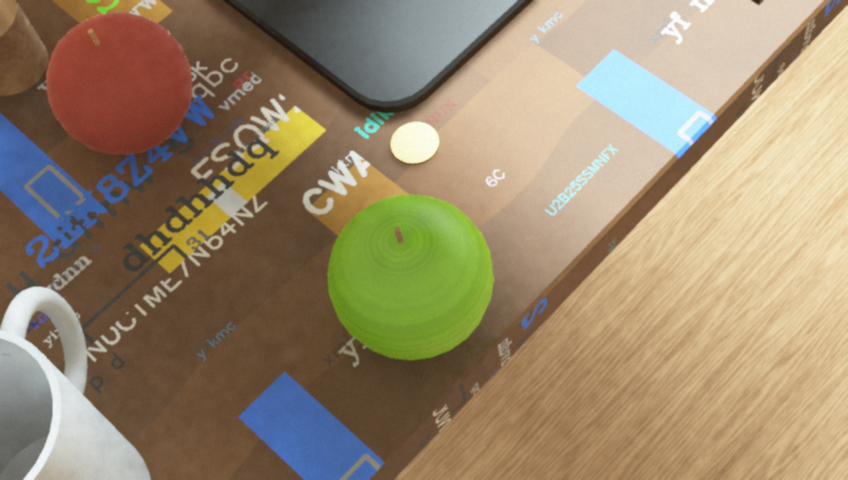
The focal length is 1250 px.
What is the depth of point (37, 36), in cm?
67.6
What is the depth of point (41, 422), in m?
0.562
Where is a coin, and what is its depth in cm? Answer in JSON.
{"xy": [414, 143], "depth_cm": 62.9}
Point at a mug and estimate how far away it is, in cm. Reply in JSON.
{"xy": [30, 404], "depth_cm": 54.4}
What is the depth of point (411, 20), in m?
0.656
